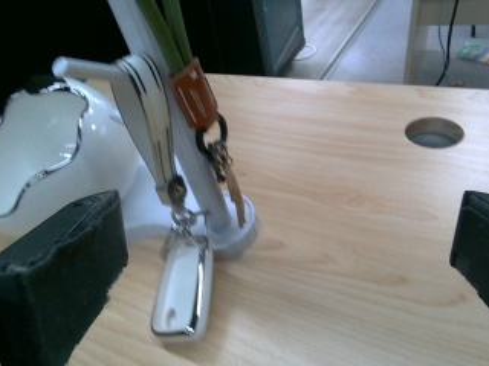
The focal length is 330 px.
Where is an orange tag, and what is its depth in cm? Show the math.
Pixel: (191, 92)
Edge pixels: (183, 71), (208, 127)
Apparent size = sqrt((208 - 183)^2 + (127 - 71)^2) = 61 px
Physical size ≈ 3.3 cm
Distance = focal length * physical size / apparent size = 330 * 3.3 / 61 = 17.9 cm
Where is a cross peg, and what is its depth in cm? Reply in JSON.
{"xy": [84, 69], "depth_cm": 13.2}
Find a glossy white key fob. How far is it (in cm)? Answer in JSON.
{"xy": [184, 292], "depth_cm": 20.1}
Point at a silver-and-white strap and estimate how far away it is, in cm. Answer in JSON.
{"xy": [145, 115], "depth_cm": 16.3}
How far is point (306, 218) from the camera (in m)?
0.260
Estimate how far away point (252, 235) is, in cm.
25.1
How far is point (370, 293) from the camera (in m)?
0.208
